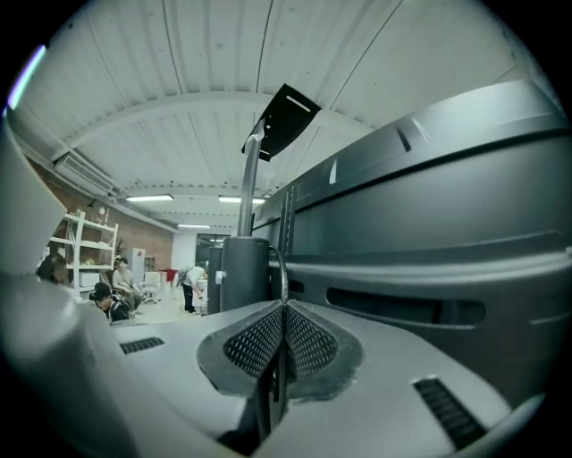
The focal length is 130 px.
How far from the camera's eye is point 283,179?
7.849 ft

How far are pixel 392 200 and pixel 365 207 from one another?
3.6 cm

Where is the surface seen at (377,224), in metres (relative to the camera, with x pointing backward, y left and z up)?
(-0.143, -0.108, 0.012)

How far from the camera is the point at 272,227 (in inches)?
14.57

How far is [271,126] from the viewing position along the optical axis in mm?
299

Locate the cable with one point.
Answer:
[283,269]

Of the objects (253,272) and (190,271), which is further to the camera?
(190,271)

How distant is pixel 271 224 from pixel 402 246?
315 mm

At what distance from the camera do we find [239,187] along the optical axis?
2.643 meters

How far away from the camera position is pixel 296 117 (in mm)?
274

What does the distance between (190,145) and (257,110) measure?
1.160m

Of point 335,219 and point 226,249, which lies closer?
point 226,249

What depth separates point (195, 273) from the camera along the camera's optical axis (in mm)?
2862

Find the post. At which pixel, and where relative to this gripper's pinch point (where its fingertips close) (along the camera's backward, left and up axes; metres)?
[242, 269], offset (-0.008, 0.032, 0.022)

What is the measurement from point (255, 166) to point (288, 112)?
0.580 feet

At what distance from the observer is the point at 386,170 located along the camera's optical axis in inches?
5.49

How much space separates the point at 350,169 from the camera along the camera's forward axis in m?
0.196

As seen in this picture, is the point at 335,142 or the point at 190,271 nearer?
the point at 335,142

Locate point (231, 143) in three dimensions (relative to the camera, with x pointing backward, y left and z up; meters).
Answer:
(-1.511, 0.716, 1.195)
